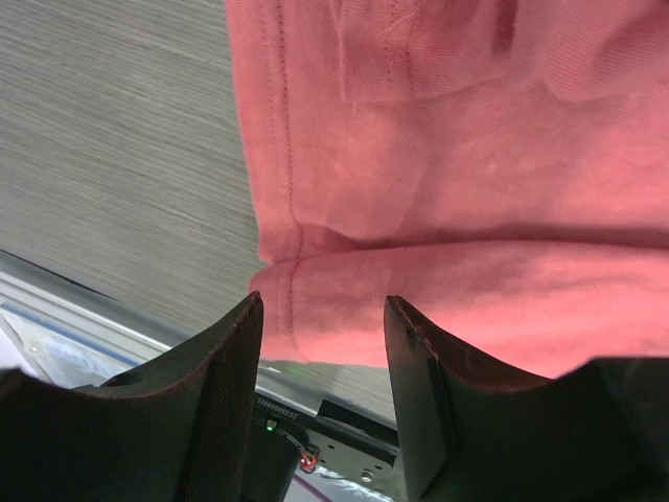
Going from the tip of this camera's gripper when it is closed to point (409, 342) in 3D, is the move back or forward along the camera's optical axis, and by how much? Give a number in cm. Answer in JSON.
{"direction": "back", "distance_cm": 4.6}

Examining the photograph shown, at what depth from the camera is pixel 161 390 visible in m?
0.064

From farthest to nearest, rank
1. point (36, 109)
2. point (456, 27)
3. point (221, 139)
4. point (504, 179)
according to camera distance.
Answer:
point (36, 109) > point (221, 139) > point (504, 179) > point (456, 27)

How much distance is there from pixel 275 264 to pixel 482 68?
122 mm

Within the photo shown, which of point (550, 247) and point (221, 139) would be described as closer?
point (550, 247)

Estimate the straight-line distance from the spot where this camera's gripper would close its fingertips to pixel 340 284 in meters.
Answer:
0.024

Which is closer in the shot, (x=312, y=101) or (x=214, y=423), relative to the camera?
(x=214, y=423)

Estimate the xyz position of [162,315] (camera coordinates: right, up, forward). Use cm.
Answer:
(-12.2, -4.4, 28.8)

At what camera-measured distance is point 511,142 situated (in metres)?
0.124

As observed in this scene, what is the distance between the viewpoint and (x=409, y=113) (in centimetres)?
12.9

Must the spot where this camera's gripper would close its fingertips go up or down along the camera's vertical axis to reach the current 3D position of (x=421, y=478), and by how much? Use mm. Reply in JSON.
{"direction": "down", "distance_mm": 33}

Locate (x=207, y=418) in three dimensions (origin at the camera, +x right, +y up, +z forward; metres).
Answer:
(-0.025, -0.032, 0.079)

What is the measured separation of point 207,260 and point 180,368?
0.489 ft

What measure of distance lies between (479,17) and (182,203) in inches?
5.94

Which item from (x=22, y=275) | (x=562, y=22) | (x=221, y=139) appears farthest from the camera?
(x=22, y=275)

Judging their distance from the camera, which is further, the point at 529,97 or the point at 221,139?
the point at 221,139

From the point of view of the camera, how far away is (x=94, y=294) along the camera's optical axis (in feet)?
1.005

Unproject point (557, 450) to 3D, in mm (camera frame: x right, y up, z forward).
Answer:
(24, -22, 44)

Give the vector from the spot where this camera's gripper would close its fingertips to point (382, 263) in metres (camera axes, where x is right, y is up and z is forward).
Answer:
(0.022, 0.014, 0.016)

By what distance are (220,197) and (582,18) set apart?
5.83 inches

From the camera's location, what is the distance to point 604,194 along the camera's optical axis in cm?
12.5

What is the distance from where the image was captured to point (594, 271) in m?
0.141

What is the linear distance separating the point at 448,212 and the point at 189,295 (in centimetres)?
17.5

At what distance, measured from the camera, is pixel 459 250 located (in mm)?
154

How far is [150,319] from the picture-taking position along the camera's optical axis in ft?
0.985

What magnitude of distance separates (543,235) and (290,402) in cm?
23.9

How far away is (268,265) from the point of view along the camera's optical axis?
8.22 inches
